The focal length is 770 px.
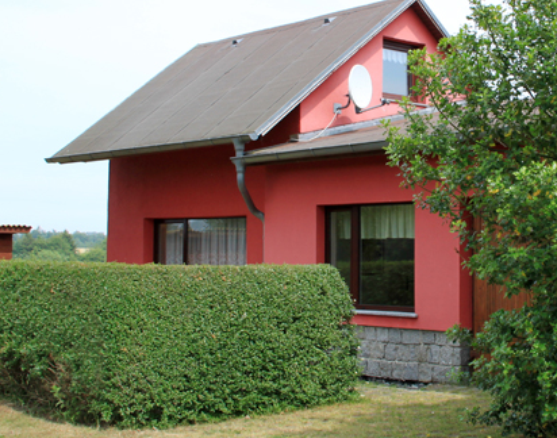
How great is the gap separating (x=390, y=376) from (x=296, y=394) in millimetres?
2365

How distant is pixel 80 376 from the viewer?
23.9ft

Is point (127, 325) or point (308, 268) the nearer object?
point (127, 325)

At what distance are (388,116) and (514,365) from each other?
302 inches

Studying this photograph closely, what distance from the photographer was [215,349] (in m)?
7.67

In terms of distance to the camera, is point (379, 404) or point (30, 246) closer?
point (379, 404)

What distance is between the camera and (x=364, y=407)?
27.8 ft

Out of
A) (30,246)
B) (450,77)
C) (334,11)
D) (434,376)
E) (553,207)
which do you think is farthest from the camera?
(30,246)

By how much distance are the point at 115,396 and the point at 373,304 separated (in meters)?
4.70

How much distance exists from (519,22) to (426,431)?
3711mm

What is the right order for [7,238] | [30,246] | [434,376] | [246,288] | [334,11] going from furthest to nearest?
[30,246] → [7,238] → [334,11] → [434,376] → [246,288]

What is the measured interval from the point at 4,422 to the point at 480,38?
19.1 feet

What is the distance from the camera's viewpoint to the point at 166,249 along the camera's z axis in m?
14.4

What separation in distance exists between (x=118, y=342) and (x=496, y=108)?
3.93 m

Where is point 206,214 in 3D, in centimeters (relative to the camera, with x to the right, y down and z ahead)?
(-125, -8, 1329)

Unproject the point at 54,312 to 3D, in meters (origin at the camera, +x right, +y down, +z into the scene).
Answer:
(-2.26, 0.95, 7.80)

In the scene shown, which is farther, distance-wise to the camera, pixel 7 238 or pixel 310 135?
pixel 7 238

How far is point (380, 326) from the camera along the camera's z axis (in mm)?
10488

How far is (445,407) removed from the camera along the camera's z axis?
8275 millimetres

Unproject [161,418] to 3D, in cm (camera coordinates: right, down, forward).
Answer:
(-113, 192, 747)

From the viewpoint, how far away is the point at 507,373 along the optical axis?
5.75m

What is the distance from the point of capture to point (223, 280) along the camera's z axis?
25.8ft

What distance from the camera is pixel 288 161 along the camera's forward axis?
11.6m
